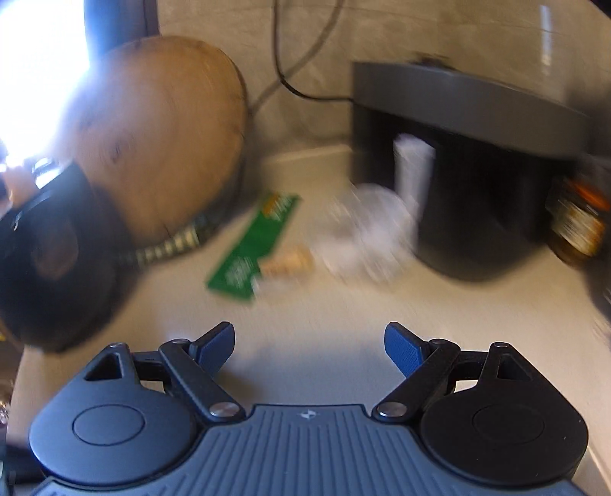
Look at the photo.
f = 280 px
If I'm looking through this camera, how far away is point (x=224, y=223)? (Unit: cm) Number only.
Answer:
43.6
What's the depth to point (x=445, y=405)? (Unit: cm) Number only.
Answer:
5.5
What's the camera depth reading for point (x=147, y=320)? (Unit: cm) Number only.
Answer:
28.7
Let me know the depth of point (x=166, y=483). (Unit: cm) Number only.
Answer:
3.2
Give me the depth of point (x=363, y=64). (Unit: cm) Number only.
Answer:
28.7
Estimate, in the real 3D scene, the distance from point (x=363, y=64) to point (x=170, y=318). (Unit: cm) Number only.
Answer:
38.0
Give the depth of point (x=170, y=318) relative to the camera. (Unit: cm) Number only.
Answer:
29.0
